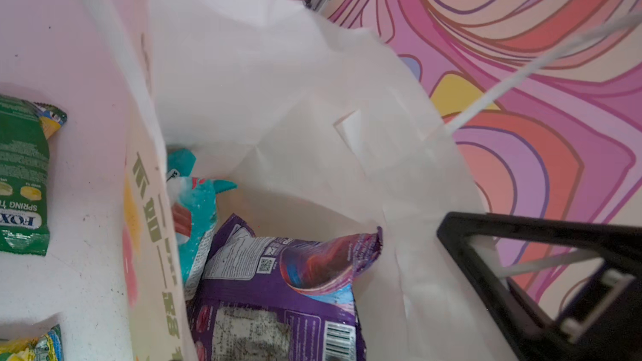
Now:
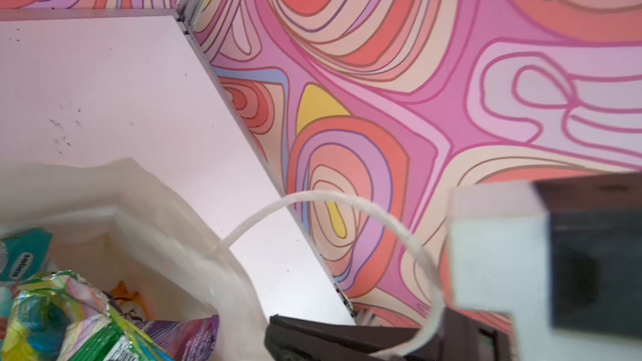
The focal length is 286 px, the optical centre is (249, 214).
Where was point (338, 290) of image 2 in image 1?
hidden
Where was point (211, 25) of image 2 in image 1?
[339, 11]
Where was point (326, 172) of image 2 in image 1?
hidden
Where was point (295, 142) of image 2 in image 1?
hidden
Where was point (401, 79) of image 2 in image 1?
[590, 67]
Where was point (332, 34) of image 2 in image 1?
[492, 15]
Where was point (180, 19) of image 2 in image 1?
[306, 6]
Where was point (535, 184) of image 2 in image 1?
moved
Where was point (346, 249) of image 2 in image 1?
hidden
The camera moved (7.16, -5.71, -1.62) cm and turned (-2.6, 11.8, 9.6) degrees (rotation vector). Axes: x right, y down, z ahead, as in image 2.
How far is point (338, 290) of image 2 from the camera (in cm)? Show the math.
Same point in image 1: hidden, so can't triangulate
Estimated depth ~ 61.9 cm
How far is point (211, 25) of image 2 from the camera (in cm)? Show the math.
Same point in image 1: (339, 11)
Lens distortion: small, but non-square pixels can throw off triangulation
Estimated depth ~ 61.8 cm
